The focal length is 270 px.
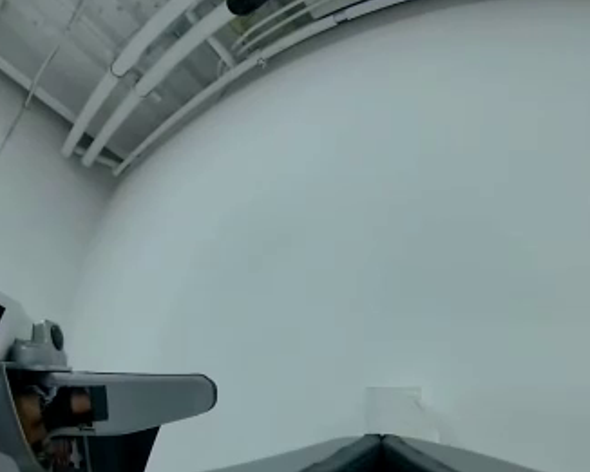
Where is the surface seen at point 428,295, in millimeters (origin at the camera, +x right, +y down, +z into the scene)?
(180, 79, 339)

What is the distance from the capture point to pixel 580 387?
16.0 centimetres

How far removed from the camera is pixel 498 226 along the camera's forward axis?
0.323 m

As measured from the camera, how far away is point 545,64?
43.6cm

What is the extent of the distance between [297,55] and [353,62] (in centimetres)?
44.4

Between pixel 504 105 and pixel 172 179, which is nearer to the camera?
pixel 504 105

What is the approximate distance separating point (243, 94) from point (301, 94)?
479 mm

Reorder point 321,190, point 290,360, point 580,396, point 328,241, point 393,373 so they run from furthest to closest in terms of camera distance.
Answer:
point 321,190, point 328,241, point 290,360, point 393,373, point 580,396

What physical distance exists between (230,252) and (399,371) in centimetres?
48.0

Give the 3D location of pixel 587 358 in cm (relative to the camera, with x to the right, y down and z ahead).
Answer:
(32.3, 12.7, 16.9)

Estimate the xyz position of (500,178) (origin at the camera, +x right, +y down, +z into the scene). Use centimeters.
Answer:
(31.6, -11.1, 36.1)

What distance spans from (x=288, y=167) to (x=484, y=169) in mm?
460

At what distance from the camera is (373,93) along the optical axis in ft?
2.282

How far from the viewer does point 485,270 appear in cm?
30.5

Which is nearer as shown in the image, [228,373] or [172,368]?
[228,373]

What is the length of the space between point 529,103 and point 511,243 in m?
0.339

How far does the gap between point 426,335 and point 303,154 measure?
0.539 meters

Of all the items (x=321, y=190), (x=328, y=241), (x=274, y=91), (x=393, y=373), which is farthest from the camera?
(x=274, y=91)

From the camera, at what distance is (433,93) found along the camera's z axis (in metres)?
0.568

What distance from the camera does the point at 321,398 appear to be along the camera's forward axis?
1.176 ft

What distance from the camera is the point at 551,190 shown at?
298 millimetres

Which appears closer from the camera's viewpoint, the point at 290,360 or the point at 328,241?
the point at 290,360

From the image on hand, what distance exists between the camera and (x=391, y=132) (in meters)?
0.565
